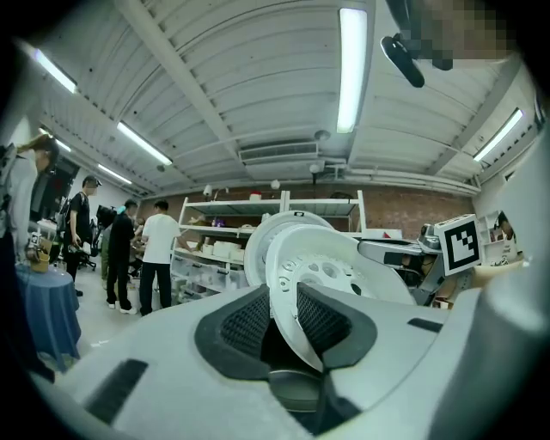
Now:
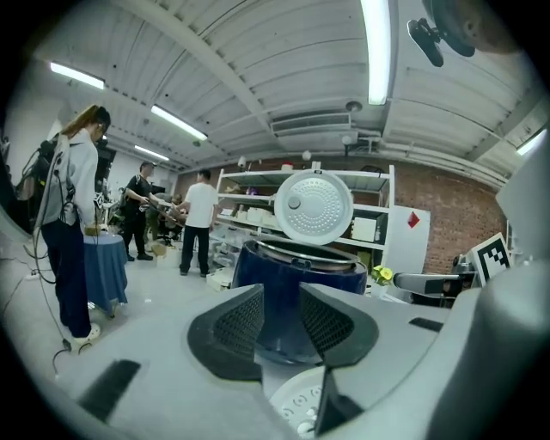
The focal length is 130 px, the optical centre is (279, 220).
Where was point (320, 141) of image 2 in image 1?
[287, 170]
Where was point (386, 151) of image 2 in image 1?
[351, 177]
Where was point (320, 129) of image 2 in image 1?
[288, 158]
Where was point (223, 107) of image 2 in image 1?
[191, 132]
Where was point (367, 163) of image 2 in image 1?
[334, 190]
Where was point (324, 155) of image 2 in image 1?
[292, 183]
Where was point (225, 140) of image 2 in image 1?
[191, 166]
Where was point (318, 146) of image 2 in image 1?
[286, 175]
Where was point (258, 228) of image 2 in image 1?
[226, 264]
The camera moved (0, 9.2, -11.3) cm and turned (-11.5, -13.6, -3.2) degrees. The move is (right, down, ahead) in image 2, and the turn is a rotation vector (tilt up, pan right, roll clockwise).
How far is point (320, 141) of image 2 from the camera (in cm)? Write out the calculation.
In image 1: (287, 170)
Lens distortion: too large to triangulate
Estimated depth ≈ 193.7 cm
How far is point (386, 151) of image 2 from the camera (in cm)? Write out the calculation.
In image 1: (351, 177)
Lens distortion: too large to triangulate
Estimated depth ≈ 157.2 cm
